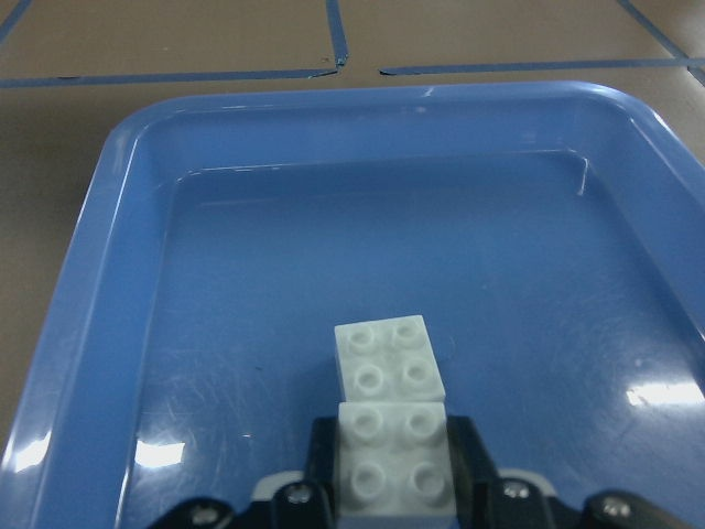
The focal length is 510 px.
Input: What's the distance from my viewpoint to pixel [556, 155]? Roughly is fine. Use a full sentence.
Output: In this image, the depth of pixel [556, 155] is roughly 279 millimetres.
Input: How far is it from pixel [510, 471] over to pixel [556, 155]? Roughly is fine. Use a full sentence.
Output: Taking depth into account, pixel [510, 471] and pixel [556, 155] are 189 millimetres apart.
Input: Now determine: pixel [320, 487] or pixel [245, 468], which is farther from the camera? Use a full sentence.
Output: As for pixel [320, 487] and pixel [245, 468], the farther away is pixel [245, 468].
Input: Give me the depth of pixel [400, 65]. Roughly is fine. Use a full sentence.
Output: Pixel [400, 65] sits 345 millimetres from the camera.
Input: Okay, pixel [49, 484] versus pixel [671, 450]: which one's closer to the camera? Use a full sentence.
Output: Of pixel [671, 450] and pixel [49, 484], the one nearer the lens is pixel [49, 484].
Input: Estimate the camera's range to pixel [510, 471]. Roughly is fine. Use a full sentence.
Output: Pixel [510, 471] is at a depth of 146 millimetres.
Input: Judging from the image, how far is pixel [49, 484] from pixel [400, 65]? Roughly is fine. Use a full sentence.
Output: The vector from pixel [49, 484] to pixel [400, 65] has a length of 305 millimetres.
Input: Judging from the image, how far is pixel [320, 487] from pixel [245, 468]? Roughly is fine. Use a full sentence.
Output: The Euclidean distance from pixel [320, 487] to pixel [245, 468] measures 64 millimetres.
